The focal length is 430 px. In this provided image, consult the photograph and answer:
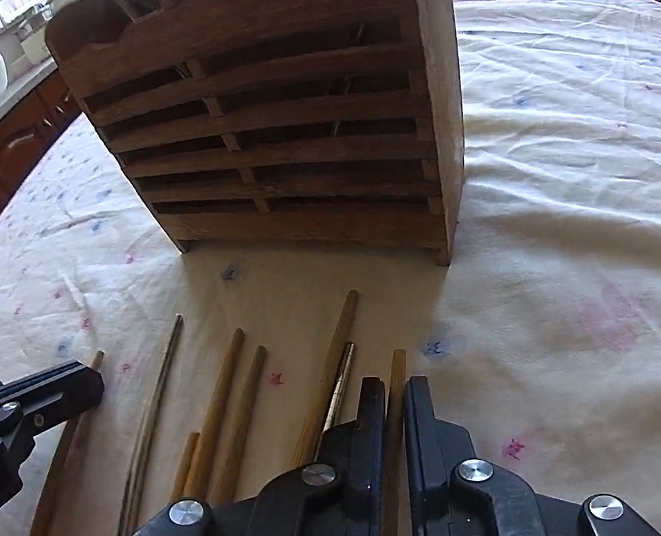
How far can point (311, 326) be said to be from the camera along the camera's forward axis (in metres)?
0.160

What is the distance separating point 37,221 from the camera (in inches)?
12.33

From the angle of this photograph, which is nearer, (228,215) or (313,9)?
(313,9)

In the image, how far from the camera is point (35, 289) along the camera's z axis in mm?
242

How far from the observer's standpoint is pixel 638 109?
192 millimetres

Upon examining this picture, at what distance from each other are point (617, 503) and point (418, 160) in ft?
0.359

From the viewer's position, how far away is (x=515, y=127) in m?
0.205

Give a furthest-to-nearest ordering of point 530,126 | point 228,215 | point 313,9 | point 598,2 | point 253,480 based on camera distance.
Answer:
point 598,2
point 530,126
point 228,215
point 253,480
point 313,9

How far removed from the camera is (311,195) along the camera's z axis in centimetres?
15.5

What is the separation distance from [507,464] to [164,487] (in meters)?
0.117

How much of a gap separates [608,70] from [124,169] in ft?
0.991

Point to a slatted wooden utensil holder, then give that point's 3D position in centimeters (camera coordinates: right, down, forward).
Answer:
(296,101), at (-1.1, -5.1, 12.5)

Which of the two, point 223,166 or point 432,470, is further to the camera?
point 223,166

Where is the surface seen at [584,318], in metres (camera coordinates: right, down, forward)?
(0.087, 0.017, 0.128)

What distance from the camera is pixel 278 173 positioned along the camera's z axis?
153mm

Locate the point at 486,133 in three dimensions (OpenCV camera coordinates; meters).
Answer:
(0.081, -0.072, 0.208)

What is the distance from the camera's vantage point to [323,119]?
12.7 centimetres

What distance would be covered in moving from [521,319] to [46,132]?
134.1 cm
